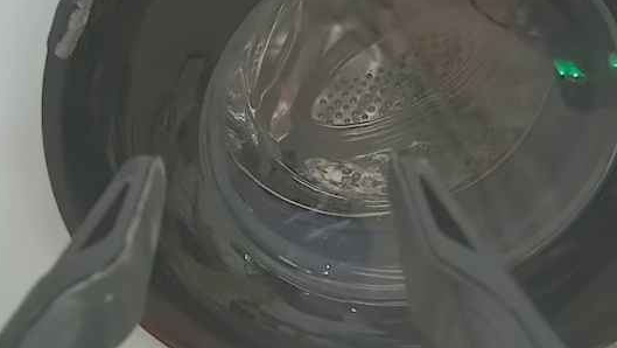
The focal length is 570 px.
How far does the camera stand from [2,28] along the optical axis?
1.183 feet

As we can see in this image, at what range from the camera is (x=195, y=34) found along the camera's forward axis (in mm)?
360

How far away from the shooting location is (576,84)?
0.424m

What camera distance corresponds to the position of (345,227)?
53.2cm

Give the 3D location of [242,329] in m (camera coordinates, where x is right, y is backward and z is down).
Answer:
(-0.057, -0.490, 0.131)

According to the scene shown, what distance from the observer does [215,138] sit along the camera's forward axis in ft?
1.420

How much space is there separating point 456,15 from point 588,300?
260mm

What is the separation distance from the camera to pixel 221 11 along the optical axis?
0.357 meters

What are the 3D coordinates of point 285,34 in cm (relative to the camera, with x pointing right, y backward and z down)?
(-1.7, -40.9, -10.1)

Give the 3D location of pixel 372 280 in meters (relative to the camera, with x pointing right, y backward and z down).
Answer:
(0.056, -0.518, 0.094)

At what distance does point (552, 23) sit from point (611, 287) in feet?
0.731

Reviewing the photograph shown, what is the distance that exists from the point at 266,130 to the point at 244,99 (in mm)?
41

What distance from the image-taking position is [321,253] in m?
0.515

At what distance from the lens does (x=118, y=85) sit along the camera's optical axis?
0.362 meters

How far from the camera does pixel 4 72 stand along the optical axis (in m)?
0.378

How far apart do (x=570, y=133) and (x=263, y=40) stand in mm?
249

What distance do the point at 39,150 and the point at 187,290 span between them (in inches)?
6.24

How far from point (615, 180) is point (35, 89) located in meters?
0.430
